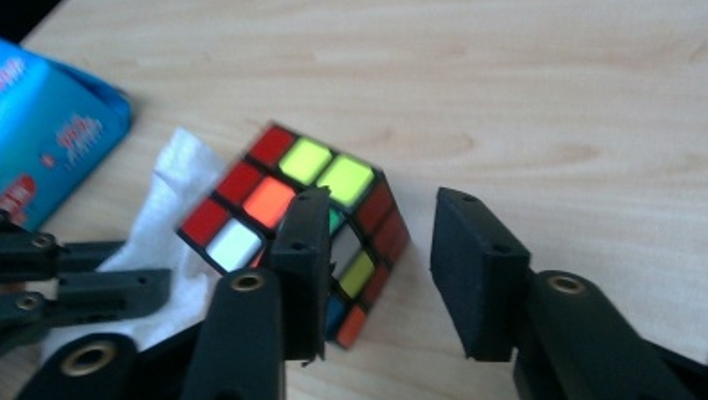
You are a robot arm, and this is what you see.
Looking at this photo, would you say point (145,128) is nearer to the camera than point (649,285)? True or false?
False.

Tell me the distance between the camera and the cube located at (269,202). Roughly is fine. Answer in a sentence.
Its depth is about 12cm.

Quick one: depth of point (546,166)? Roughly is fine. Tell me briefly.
Roughly 17cm from the viewpoint.

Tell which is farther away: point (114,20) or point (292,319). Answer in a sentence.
I think point (114,20).

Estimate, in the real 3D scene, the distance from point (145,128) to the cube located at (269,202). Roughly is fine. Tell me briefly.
Roughly 21cm in a straight line.

